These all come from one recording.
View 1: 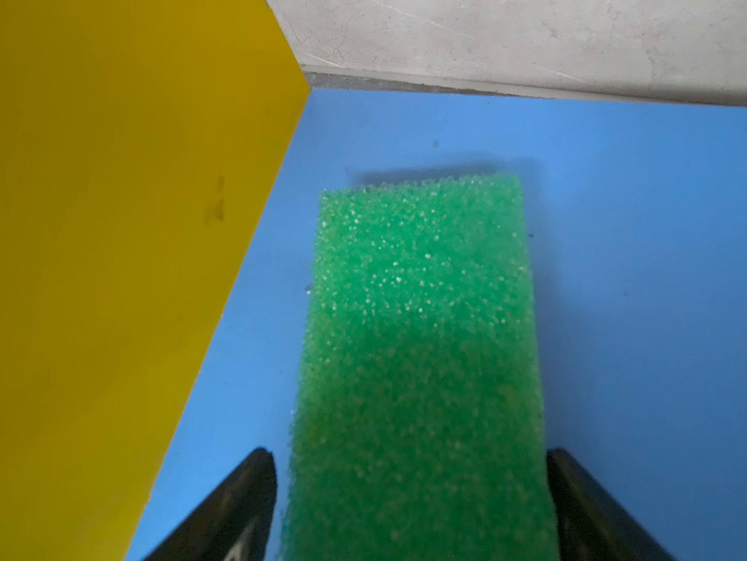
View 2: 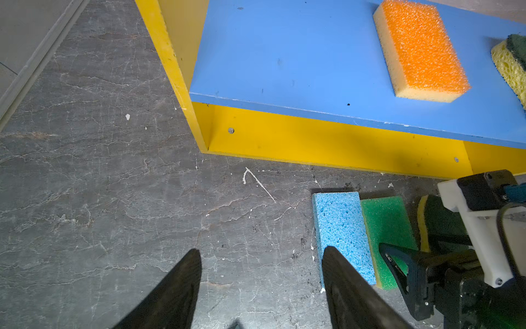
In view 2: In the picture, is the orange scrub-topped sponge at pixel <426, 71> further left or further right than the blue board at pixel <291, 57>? right
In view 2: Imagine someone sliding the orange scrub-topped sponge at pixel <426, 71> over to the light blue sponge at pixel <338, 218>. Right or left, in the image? left
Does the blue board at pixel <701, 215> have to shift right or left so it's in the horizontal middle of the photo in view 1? left
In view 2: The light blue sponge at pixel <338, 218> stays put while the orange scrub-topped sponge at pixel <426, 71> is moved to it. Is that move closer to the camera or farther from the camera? farther
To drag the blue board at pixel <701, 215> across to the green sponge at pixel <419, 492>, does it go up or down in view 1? down
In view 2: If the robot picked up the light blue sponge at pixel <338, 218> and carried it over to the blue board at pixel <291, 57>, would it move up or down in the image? up
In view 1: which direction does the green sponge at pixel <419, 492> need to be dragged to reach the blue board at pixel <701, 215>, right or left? right
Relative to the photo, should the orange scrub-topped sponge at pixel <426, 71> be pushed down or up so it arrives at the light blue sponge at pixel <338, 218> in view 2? down
